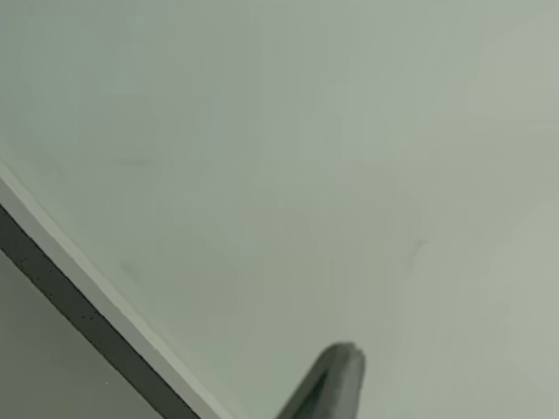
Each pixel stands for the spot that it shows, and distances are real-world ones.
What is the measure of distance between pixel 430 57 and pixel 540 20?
9.8 centimetres

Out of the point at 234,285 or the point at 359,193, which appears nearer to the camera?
the point at 359,193

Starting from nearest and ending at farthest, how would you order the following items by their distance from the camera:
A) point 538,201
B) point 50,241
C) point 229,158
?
point 538,201 → point 229,158 → point 50,241

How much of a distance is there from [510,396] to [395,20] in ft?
1.33

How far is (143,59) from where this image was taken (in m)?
0.61

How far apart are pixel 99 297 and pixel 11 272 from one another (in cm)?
9.1

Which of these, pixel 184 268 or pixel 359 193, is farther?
pixel 184 268

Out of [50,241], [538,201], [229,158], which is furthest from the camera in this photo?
[50,241]

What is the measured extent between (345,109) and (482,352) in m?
0.29

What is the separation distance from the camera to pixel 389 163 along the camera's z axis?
0.57 metres

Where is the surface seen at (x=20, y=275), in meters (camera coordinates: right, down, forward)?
(-0.267, 0.075, 0.735)

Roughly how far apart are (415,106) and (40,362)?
46.5cm

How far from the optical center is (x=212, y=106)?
24.00 inches

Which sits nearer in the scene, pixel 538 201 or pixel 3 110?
pixel 538 201

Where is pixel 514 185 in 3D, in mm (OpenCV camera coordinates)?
(216, -28, 539)

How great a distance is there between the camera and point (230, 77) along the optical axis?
0.59 m

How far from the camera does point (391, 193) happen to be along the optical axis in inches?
22.87

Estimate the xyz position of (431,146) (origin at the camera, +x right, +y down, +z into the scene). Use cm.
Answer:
(13.8, -6.1, 55.3)

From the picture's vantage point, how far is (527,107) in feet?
1.69

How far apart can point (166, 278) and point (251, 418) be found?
19.5 centimetres

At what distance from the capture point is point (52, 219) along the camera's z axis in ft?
2.33

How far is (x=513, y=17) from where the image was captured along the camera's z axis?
49.6cm

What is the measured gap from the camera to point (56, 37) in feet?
2.08
